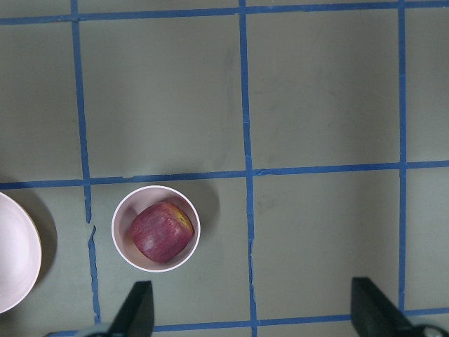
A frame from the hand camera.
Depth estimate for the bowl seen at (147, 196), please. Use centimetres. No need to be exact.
49 cm
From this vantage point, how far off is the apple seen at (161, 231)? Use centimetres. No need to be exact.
45 cm
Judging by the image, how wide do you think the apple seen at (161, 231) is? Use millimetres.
79 mm
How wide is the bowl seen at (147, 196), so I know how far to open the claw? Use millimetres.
124 mm
